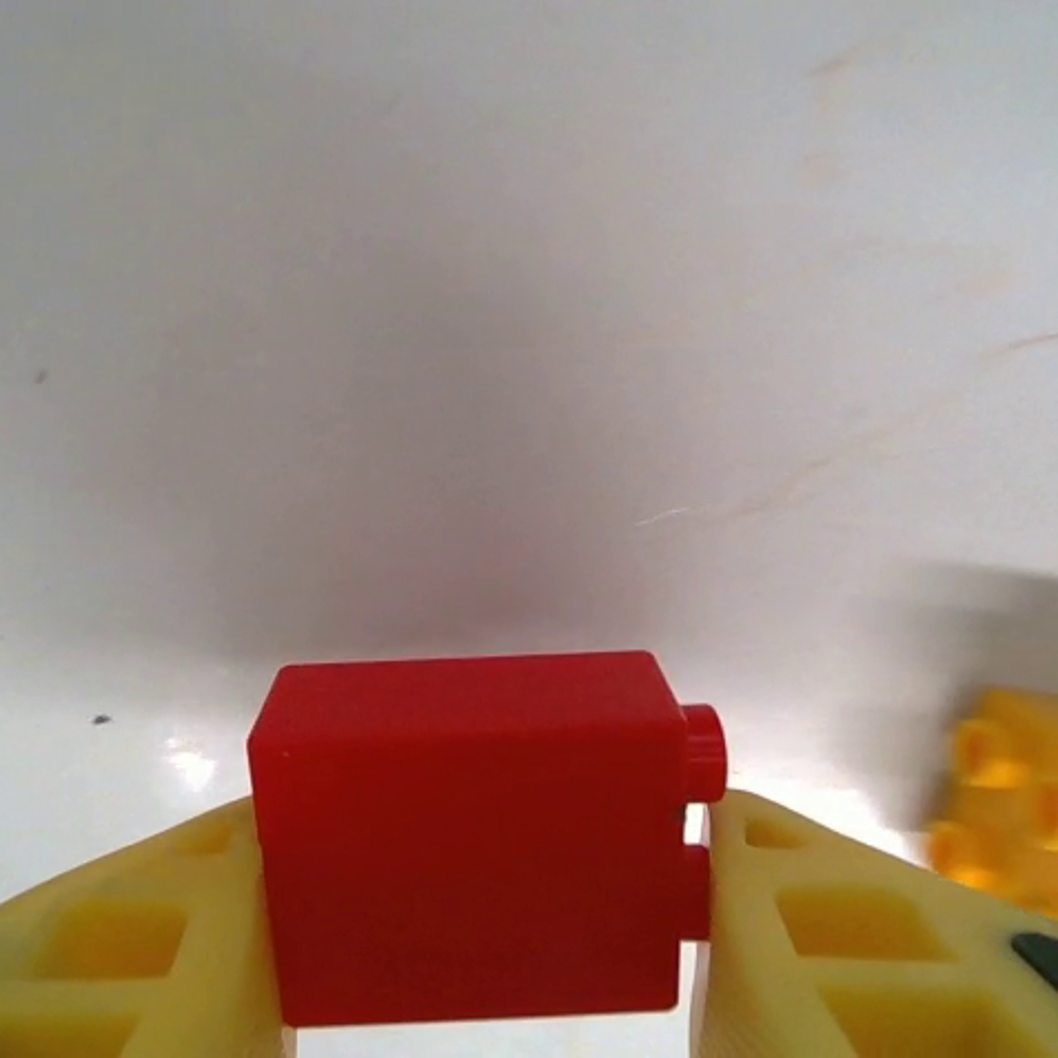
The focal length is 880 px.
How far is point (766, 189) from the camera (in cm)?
11.5
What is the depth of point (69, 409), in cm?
11.7
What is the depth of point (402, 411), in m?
0.119
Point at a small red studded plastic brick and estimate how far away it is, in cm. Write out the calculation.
Location: (469, 819)
Edges: (262, 848), (681, 828)
Size in the image = √((681 − 262)² + (848 − 828)²) = 419 px
Real size ≈ 3.7 cm
Distance = focal length × real size ÷ size in the image = 880 × 3.7 ÷ 419 = 7.8 cm
